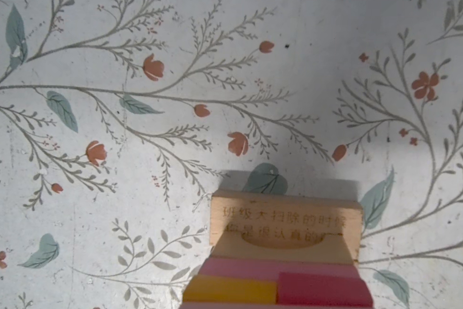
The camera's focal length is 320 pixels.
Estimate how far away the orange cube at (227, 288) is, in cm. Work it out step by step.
Actual size ~ 2.9 cm
Edges: (186, 288), (276, 290)
Size in the image = sqrt((276 - 186)**2 + (290 - 288)**2) = 90 px
Depth = focal length * actual size / size in the image = 320 * 2.9 / 90 = 10.3 cm
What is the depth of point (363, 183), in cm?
16.6
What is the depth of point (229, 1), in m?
0.156
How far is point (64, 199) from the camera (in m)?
0.178
